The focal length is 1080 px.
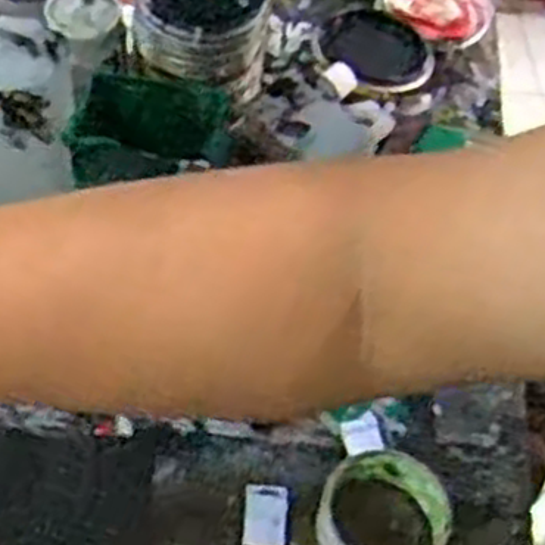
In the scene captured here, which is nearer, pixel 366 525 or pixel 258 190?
pixel 258 190

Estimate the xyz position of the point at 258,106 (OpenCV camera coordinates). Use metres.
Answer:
(-0.011, -0.130, 0.845)

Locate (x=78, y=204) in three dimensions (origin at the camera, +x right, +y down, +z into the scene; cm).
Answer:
(-6.7, -2.4, 36.9)

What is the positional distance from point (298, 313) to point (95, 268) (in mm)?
70

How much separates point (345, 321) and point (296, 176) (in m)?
0.057

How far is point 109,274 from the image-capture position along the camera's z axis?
1.179 feet

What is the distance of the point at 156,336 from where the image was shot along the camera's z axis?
36.5 centimetres

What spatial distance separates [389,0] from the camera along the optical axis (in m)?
1.026

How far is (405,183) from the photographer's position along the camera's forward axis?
0.386 metres

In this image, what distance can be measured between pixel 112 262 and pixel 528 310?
0.136m

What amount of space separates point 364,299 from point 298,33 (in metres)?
0.671

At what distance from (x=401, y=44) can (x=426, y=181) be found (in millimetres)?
624

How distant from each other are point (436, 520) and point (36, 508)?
0.275 meters

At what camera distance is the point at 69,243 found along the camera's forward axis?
360mm

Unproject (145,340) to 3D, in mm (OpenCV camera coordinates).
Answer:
(-43, 23, 364)

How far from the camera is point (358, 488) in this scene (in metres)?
0.774

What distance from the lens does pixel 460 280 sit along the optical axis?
36.3 centimetres

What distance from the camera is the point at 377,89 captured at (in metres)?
0.903

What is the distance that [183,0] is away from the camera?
84.0 centimetres
